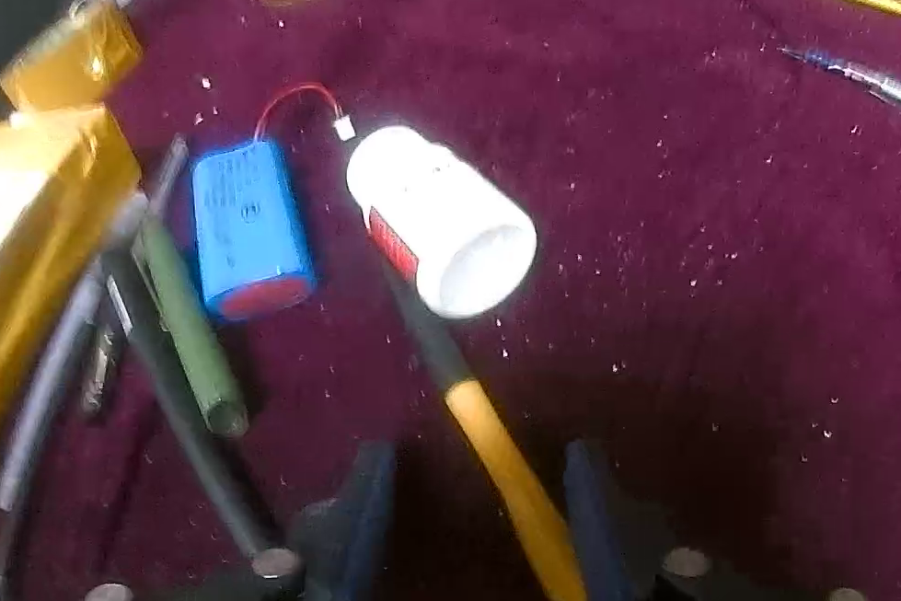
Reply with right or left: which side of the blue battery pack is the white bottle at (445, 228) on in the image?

right

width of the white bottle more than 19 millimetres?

Yes.

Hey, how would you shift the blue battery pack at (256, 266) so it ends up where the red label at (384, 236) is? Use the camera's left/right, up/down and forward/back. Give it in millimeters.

right 39, up 7 and back 8

